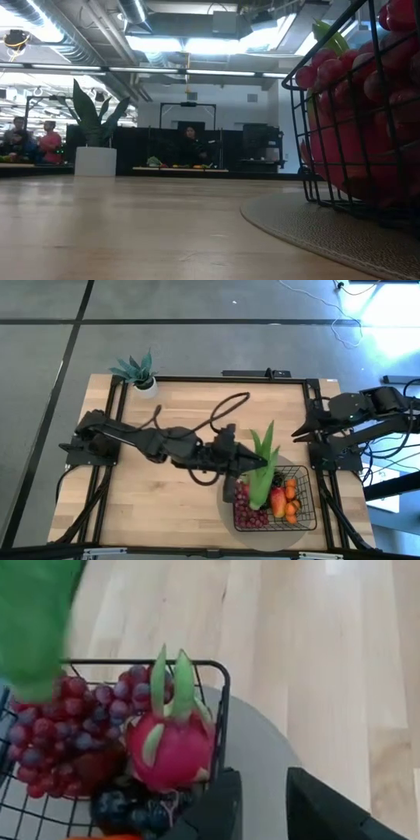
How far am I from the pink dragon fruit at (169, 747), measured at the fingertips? Around 24.6 centimetres
